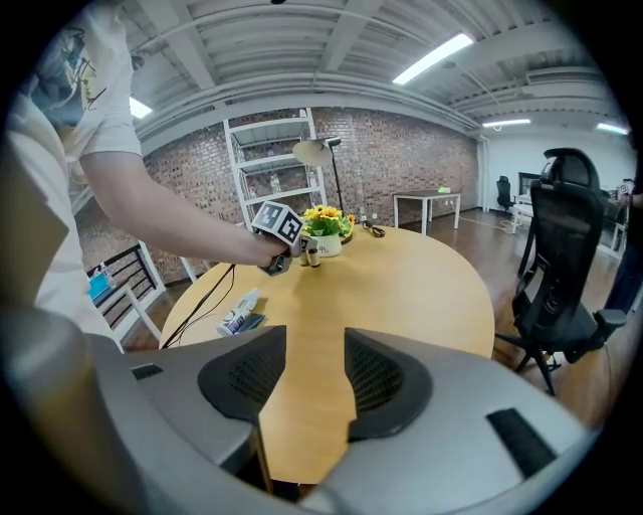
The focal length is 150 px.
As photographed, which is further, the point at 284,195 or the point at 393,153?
the point at 393,153

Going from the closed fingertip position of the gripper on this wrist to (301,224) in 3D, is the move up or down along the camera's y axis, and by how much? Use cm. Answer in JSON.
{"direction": "up", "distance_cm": 11.4}

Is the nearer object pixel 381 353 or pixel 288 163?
pixel 381 353

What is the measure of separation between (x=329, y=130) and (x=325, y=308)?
276.3 cm

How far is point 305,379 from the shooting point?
0.592 feet

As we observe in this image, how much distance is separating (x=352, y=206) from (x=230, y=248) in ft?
8.495

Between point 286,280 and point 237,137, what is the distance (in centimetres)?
204.8

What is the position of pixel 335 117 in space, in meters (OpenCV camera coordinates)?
(0.281, -2.248, 2.025)

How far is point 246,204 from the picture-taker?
1.595 metres

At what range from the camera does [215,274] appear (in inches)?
22.69

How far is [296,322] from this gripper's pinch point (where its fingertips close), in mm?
208

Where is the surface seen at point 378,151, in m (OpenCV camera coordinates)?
(1.095, -1.833, 2.360)

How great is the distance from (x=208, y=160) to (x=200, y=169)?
0.191m

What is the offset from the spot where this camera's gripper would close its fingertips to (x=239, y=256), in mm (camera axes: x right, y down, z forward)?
(-144, -43, 166)

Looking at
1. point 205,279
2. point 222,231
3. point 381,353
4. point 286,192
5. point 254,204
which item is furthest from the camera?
point 254,204

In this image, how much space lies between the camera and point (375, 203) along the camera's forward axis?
2.673 meters

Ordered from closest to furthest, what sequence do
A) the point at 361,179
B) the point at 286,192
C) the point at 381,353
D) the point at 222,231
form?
the point at 381,353
the point at 222,231
the point at 286,192
the point at 361,179

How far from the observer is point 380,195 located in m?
2.642

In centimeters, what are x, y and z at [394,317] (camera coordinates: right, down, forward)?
(14.4, 12.4, 25.5)

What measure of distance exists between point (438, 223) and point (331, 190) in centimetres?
253.8

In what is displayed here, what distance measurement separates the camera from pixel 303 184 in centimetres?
229.0

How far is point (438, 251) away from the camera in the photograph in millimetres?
430

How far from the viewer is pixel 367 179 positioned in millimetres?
2492

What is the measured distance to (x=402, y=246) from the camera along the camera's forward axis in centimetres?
51.8

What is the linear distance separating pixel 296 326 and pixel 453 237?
306.3 centimetres

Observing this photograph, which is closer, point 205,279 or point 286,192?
point 205,279

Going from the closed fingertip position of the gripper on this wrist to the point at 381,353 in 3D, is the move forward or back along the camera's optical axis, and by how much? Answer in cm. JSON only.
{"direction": "back", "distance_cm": 4.4}
